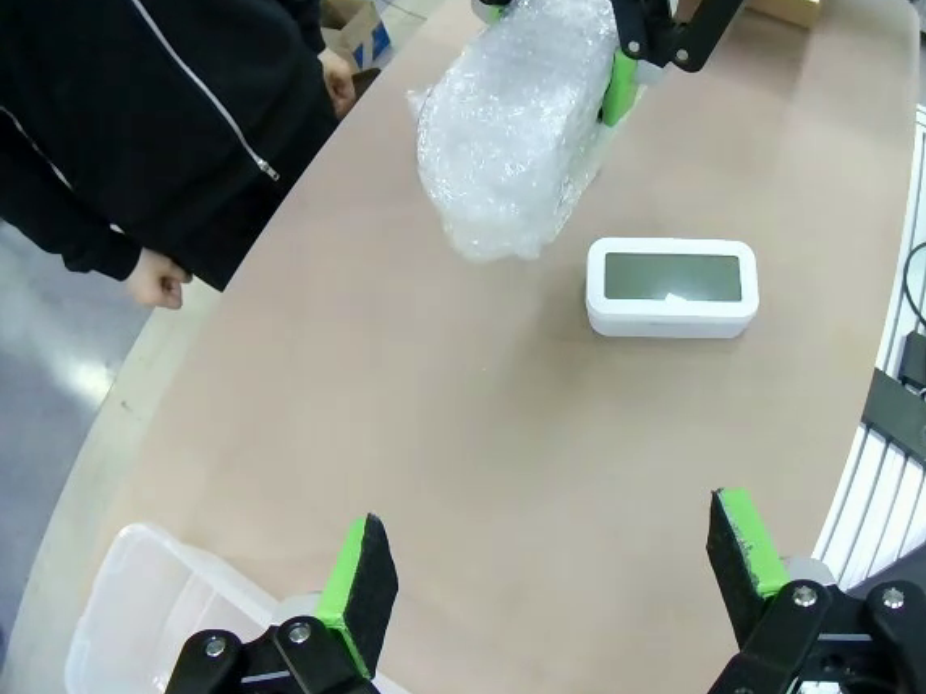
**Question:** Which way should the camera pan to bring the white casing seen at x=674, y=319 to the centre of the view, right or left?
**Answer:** right

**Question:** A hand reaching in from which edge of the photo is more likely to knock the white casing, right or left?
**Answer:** right

